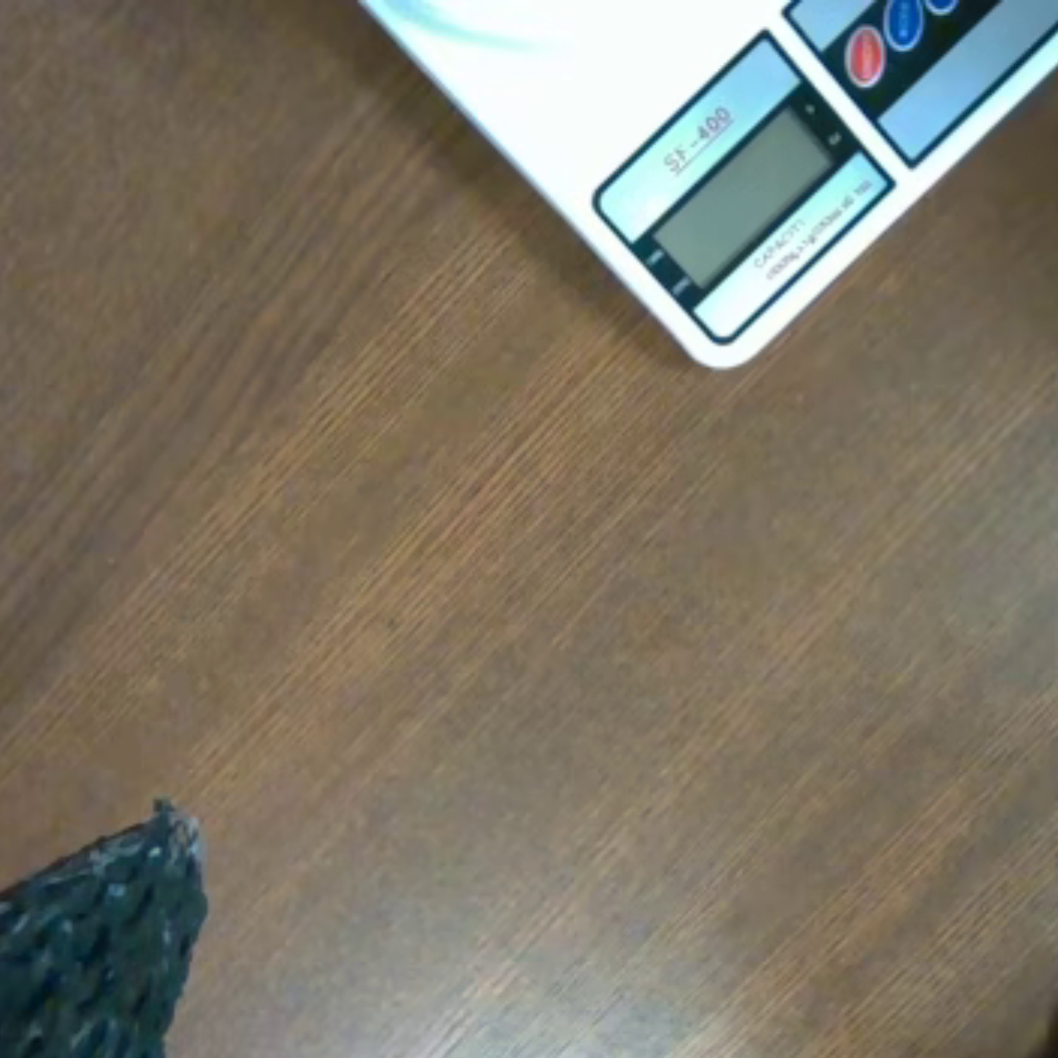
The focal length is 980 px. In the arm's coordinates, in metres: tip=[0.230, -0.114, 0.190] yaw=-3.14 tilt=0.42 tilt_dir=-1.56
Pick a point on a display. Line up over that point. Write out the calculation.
Display: at (719, 223)
Where the gripper would land: (670, 630)
Offset right in the image ≈ 0.012 m
Offset up in the image ≈ 0.116 m
Image right, in the arm's axes = (cos(yaw), sin(yaw)) = (cos(-3.14), sin(-3.14)) = (-1.000, -0.002)
Image up, in the arm's axes = (-sin(yaw), cos(yaw)) = (0.002, -1.000)
Move = offset right * image right + offset up * image up = 0.012 * (-1.000, -0.002) + 0.116 * (0.002, -1.000) = (-0.012, -0.116) m
Goal = tip + move = (0.230, -0.114) + (-0.012, -0.116) = (0.218, -0.230) m
Length of the move = sqrt((-0.012)^2 + (-0.116)^2) = 0.117 m
Lined up already (within 0.02 m)? 0.117 >= 0.02, so no
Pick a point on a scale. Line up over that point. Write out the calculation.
Scale: at (725, 130)
Where the gripper would land: (670, 630)
Offset right in the image ≈ 0.013 m
Offset up in the image ≈ 0.141 m
Image right, in the arm's axes = (cos(yaw), sin(yaw)) = (cos(-3.14), sin(-3.14)) = (-1.000, -0.002)
Image up, in the arm's axes = (-sin(yaw), cos(yaw)) = (0.002, -1.000)
Move = offset right * image right + offset up * image up = 0.013 * (-1.000, -0.002) + 0.141 * (0.002, -1.000) = (-0.013, -0.141) m
Goal = tip + move = (0.230, -0.114) + (-0.013, -0.141) = (0.217, -0.255) m
Length of the move = sqrt((-0.013)^2 + (-0.141)^2) = 0.142 m
Lined up already (within 0.02 m)? 0.142 >= 0.02, so no
